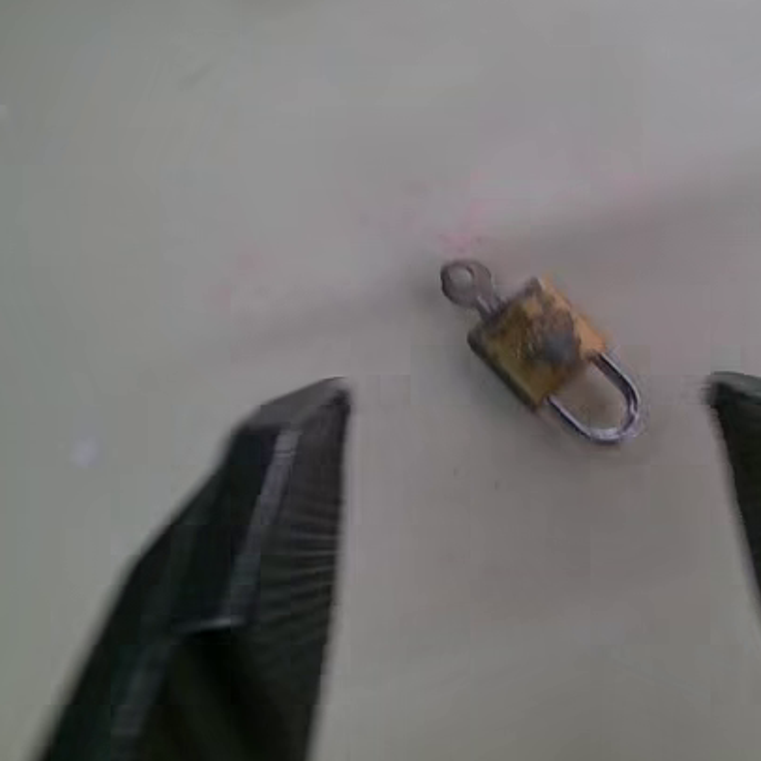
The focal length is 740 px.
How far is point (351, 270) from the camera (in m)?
0.18
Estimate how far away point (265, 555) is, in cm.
6.6
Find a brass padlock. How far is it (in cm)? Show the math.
Location: (535, 338)
Edge pixels: (505, 383), (577, 312)
Size in the image = sqrt((577 - 505)^2 + (383 - 312)^2) = 101 px
True size: about 2.3 cm
Distance from the camera = focal length * true size / size in the image = 740 * 2.3 / 101 = 16.9 cm
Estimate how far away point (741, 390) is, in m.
0.09
